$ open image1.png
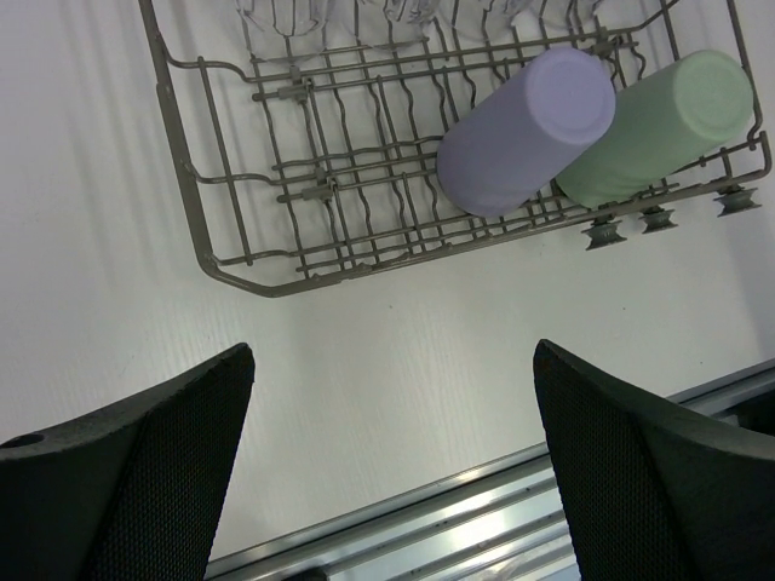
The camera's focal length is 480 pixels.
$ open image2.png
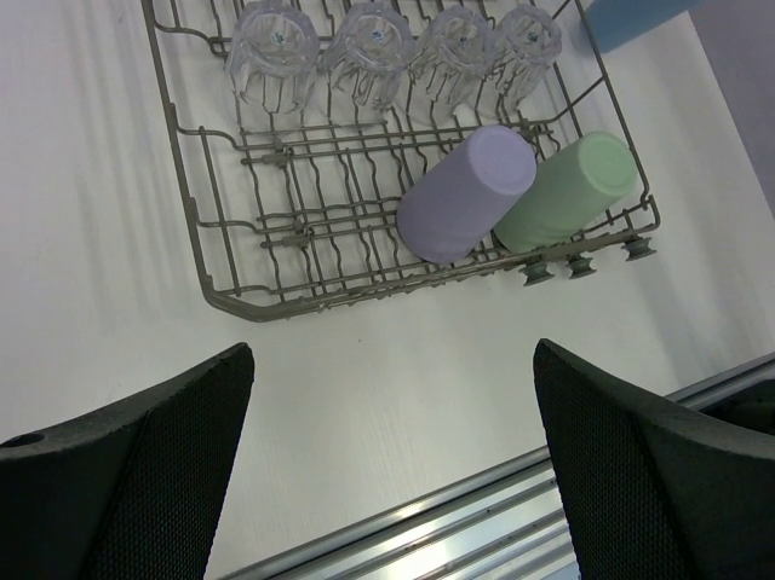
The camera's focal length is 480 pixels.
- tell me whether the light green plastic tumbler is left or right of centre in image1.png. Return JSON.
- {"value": "right"}
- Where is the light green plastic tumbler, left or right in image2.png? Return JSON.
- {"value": "right"}
